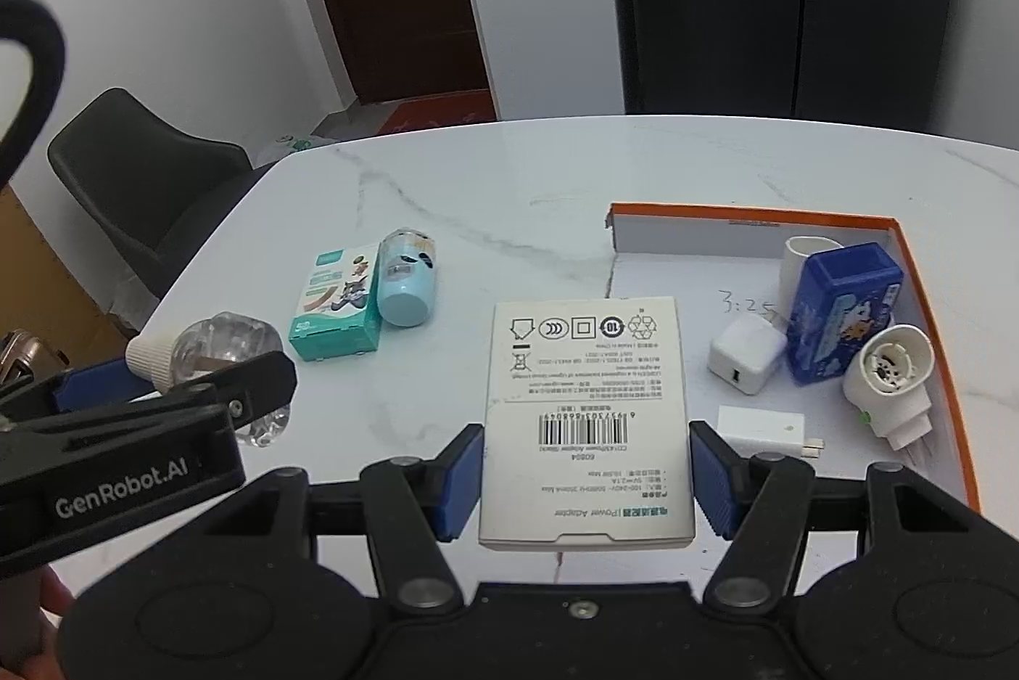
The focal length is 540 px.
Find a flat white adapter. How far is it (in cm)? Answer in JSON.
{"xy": [762, 429], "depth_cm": 27.6}
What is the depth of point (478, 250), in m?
0.47
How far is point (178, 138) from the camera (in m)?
1.11
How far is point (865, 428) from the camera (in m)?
0.31
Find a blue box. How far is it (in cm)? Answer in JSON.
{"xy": [842, 320], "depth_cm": 29.3}
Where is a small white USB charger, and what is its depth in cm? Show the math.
Location: (748, 356)
Endpoints: (724, 380), (770, 323)
Size in pixels = sqrt((770 - 724)**2 + (380 - 323)**2) = 73 px
True size ~ 4.8 cm
Distance from the camera = focal length * true size / size in pixels = 540 * 4.8 / 73 = 35.5 cm
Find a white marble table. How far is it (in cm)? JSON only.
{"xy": [508, 189], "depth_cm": 52.7}
